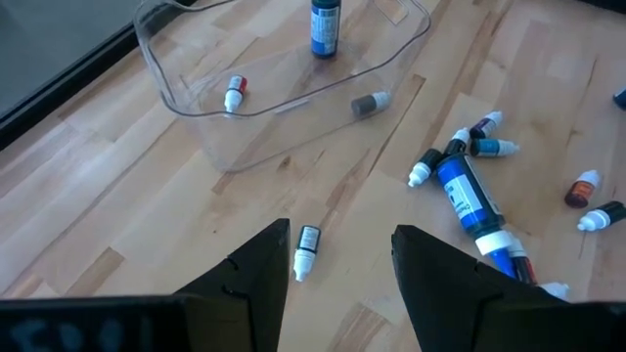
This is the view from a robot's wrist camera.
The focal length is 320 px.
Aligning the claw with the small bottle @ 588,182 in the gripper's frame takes 26.2 centimetres right and 5.4 centimetres down.
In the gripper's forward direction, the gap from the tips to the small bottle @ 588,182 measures 19.8 centimetres.
